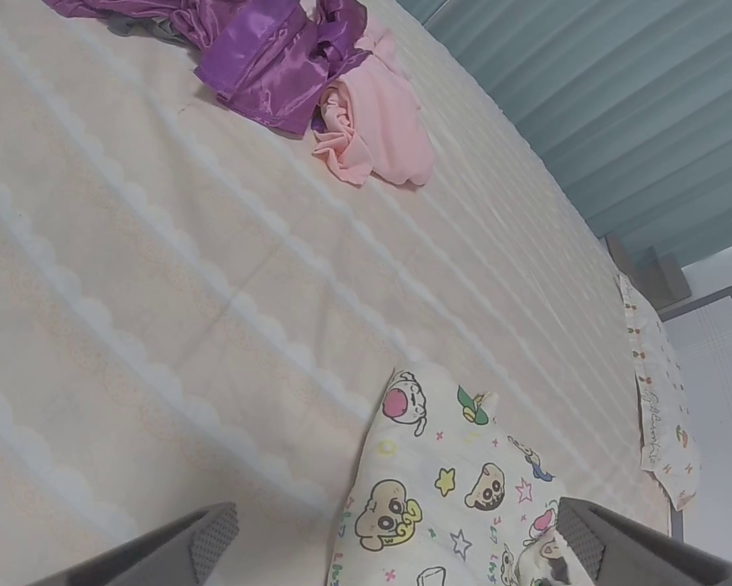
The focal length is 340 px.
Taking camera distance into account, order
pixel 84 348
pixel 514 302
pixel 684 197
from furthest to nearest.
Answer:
pixel 684 197, pixel 514 302, pixel 84 348

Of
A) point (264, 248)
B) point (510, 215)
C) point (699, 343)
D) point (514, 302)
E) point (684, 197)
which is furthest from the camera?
point (684, 197)

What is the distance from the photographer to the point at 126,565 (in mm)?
47

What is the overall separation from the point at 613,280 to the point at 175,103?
4.316 feet

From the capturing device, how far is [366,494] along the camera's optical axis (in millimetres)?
186

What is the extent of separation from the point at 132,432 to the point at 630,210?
1864 millimetres

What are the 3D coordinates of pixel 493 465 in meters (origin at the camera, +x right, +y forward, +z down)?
(0.109, 0.256, 0.146)

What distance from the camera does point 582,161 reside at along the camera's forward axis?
131.1cm

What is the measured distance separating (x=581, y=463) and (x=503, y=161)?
68.9cm

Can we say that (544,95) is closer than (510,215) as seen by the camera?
No

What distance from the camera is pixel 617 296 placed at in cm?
98.4

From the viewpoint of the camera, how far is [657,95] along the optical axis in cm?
99.5

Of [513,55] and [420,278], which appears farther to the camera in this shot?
[513,55]

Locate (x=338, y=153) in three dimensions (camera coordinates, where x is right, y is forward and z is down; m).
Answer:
(-0.030, 0.355, -0.148)

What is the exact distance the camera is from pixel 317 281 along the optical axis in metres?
0.28

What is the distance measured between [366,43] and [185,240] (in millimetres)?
362

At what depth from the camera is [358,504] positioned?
18.5 cm

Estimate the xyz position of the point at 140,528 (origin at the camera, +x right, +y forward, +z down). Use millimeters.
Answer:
(-122, 135, 118)

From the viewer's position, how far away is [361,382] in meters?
0.26

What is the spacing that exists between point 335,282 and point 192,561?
0.24 meters

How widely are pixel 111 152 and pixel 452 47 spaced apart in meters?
1.47

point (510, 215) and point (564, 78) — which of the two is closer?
point (510, 215)

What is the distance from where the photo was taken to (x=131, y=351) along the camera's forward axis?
178mm
